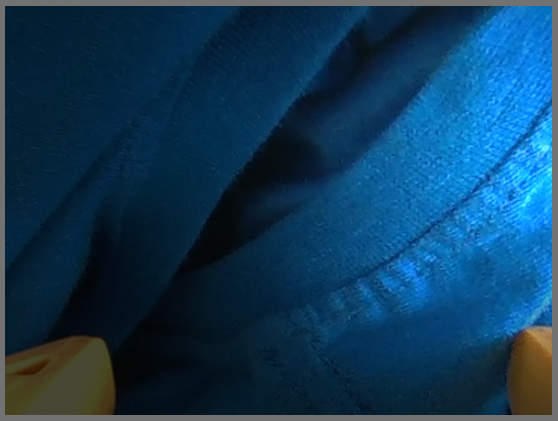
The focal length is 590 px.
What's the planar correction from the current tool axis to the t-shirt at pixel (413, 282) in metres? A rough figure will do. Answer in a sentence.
0.01 m to the right and 0.02 m up should do it.

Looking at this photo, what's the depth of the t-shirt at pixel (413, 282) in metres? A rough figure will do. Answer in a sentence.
It's about 0.08 m away.

